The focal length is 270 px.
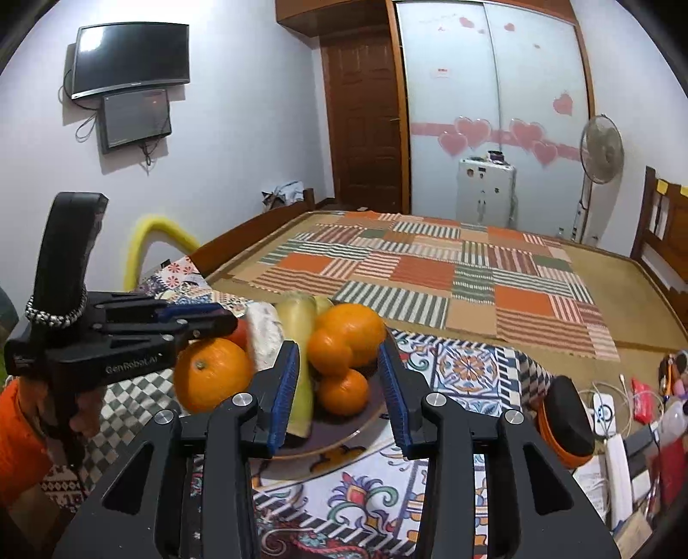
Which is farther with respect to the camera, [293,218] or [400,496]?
[293,218]

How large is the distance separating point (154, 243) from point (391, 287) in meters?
1.227

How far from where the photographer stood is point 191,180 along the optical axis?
130.7 cm

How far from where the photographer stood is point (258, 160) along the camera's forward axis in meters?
1.808

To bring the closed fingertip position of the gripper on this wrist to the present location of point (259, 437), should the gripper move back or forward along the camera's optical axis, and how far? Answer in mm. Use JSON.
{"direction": "back", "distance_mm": 63}

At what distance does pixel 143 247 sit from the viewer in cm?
110.9

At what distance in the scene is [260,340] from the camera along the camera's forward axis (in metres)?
0.162

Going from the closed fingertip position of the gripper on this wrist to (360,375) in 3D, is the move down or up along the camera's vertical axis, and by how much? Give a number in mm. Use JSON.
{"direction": "down", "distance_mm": 28}

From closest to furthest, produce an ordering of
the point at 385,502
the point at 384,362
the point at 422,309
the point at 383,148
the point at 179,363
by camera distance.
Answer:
the point at 384,362 < the point at 385,502 < the point at 179,363 < the point at 422,309 < the point at 383,148

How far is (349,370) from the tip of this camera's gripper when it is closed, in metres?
0.061

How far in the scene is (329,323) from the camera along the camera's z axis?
213 mm

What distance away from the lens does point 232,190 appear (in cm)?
163.4

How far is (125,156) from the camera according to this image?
87.9 cm

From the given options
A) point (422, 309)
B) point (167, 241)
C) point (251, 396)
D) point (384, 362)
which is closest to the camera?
point (251, 396)

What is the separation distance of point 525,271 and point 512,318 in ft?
0.959

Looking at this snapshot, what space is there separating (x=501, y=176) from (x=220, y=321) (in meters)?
1.649

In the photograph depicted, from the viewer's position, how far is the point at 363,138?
7.891 ft

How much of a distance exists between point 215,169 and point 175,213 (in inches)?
16.16

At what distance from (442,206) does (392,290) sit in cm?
150.4

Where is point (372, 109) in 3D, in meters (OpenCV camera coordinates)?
(0.357, -1.743, 2.201)

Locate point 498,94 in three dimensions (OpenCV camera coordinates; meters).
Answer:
(1.139, -1.342, 1.242)

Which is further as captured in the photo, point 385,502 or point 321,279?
point 321,279

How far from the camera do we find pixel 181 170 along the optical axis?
1.224m

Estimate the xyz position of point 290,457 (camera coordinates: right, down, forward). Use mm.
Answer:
(-29, 111, 144)

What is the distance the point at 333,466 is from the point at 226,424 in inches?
5.27

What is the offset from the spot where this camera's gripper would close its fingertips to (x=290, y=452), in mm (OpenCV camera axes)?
(-31, 73, 20)
